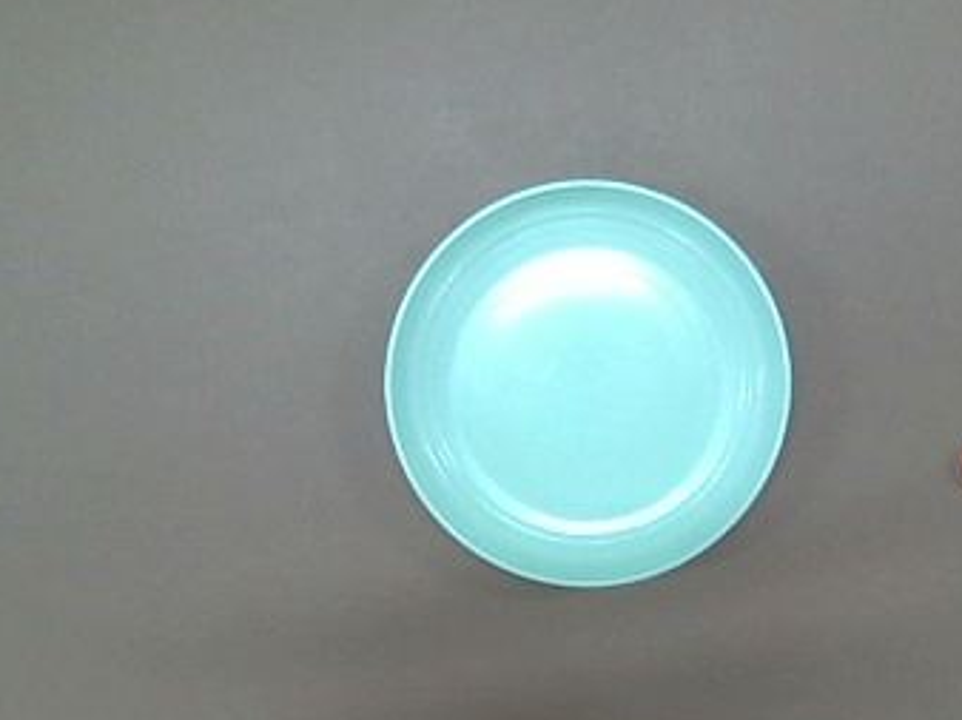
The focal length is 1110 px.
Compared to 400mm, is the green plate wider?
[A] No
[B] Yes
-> A
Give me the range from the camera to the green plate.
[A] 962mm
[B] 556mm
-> B
